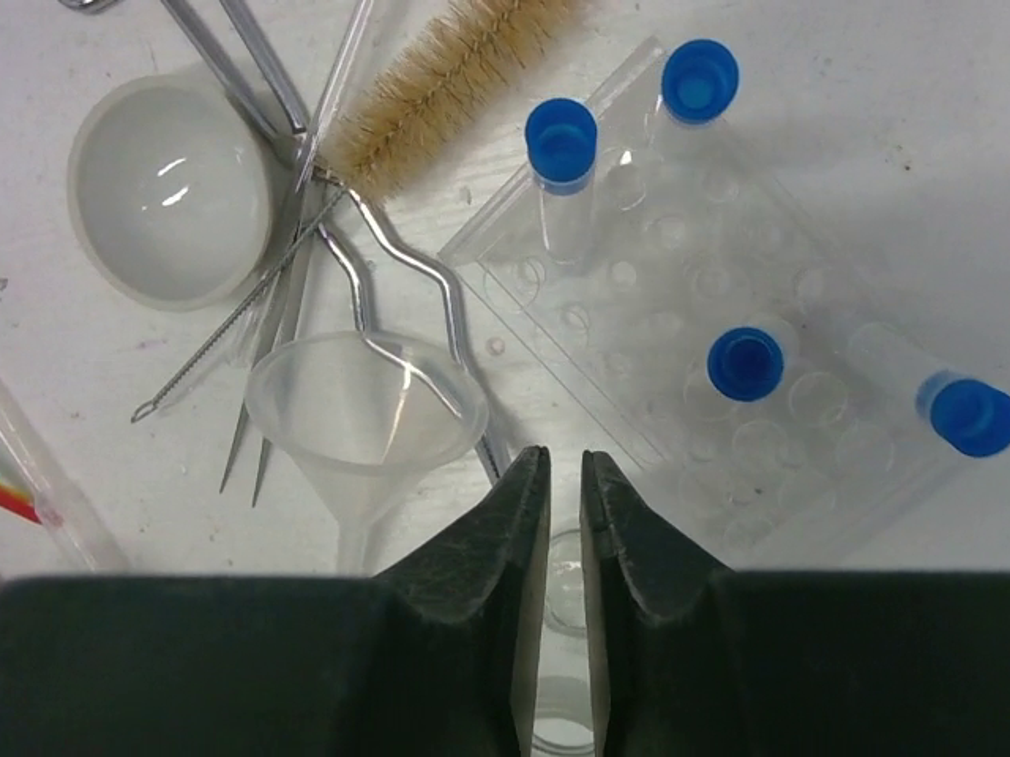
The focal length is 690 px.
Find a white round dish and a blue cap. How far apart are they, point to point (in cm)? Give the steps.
White round dish: at (171, 201), depth ≈ 20.2 cm
Blue cap: at (701, 74), depth ≈ 11.2 cm
Gap in the image plane ≈ 14.1 cm
Depth gap = 20.2 - 11.2 = 9.0 cm
Distance = √(gap in the image plane² + depth gap²) = √(14.1² + 9.0²) = 16.7 cm
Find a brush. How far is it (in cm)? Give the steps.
Position in the image: (477, 46)
Edge pixels: (415, 43), (480, 111)
Apparent size = √((480 - 415)² + (111 - 43)²) = 94 px
Physical size ≈ 2.5 cm
Distance from the camera = focal length · physical size / apparent size = 690 · 2.5 / 94 = 18.4 cm
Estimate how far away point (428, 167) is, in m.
0.204
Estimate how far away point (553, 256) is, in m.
0.208
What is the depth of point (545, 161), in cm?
12.0
